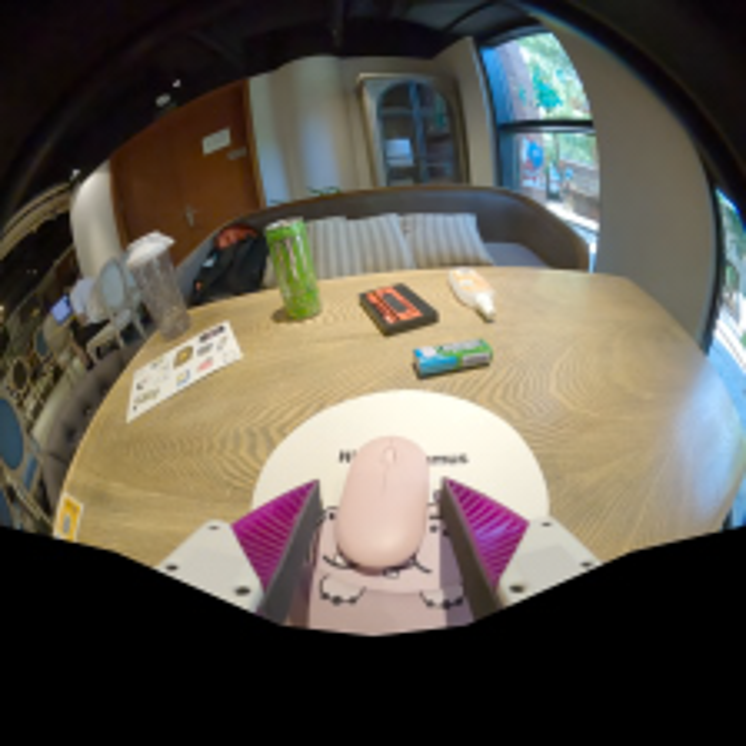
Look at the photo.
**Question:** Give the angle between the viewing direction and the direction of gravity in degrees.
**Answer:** 50

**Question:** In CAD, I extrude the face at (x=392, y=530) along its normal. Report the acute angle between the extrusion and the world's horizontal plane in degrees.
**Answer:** 80

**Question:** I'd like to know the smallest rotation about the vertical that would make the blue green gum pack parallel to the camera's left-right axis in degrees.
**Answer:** 7

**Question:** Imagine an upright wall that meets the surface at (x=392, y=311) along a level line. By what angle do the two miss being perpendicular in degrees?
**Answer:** 1

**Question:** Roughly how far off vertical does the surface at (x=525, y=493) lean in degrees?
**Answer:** 89

